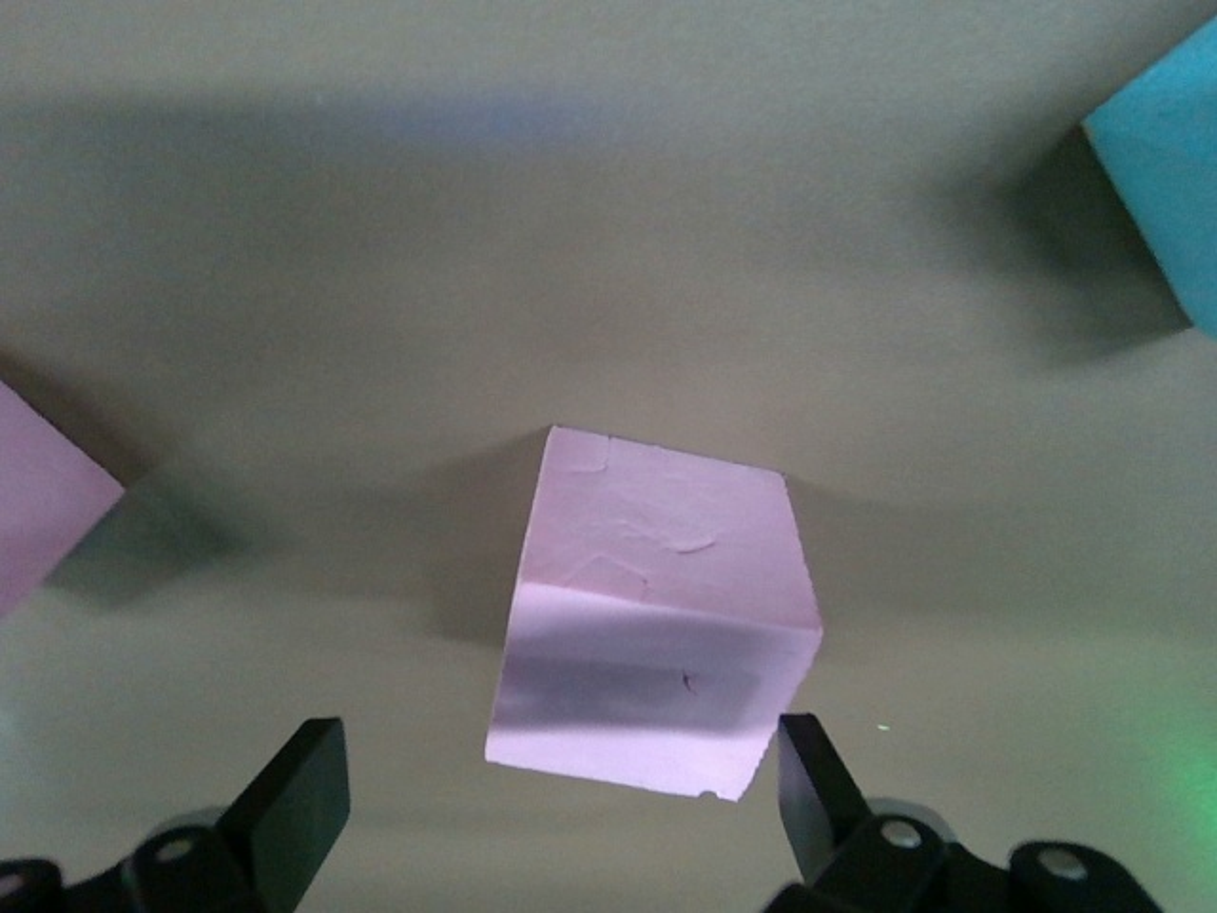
**Question:** To put the light blue block located at x=1151, y=132 on the opposite side of the pink block located at x=666, y=622 in the camera's view, should it be moved left or right?
**Answer:** left

**Question:** In pixel coordinates with the origin at the top-left and y increasing downward, which has the larger y value: the light blue block located at x=1151, y=132 or the pink block located at x=666, y=622?
**Answer:** the pink block

**Question:** To slide the light blue block located at x=1151, y=132 toward the pink block located at x=666, y=622, which way should I push it, right or left, from the camera's view?
**Answer:** left

